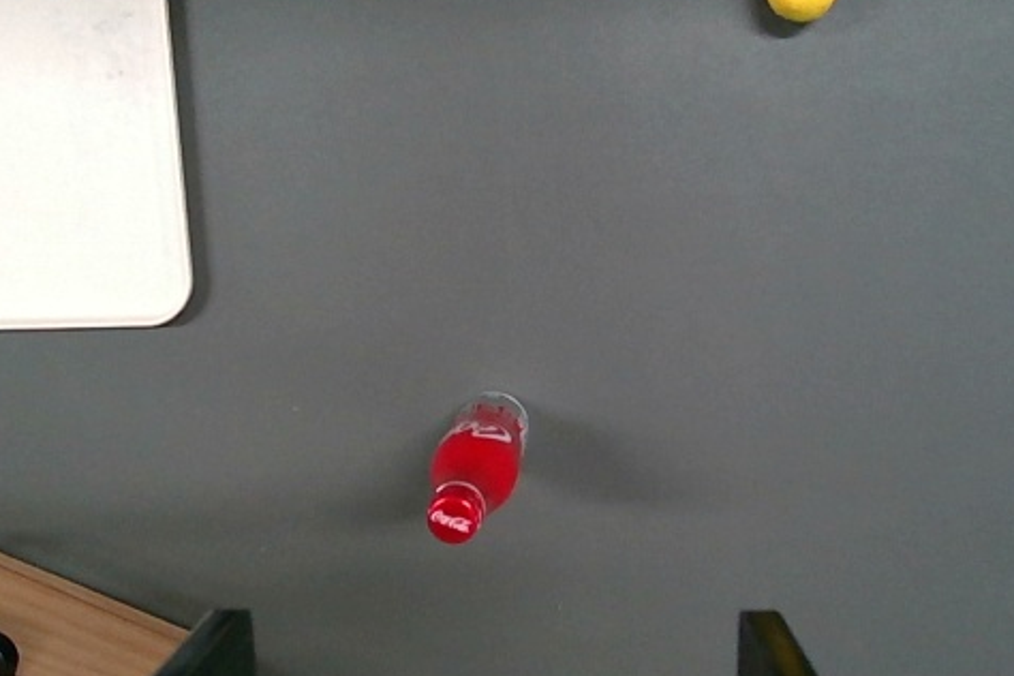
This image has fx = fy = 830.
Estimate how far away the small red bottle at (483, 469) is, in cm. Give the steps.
True span ≈ 5.1 cm
Endpoints: (433, 459), (516, 476)
Span in the image = sqrt((516 - 433)^2 + (476 - 459)^2) = 85 px
Distance from the camera = focal length * true span / span in the image = 830 * 5.1 / 85 = 49.8 cm
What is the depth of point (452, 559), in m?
0.626
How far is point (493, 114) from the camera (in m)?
0.574
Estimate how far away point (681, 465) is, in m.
0.610
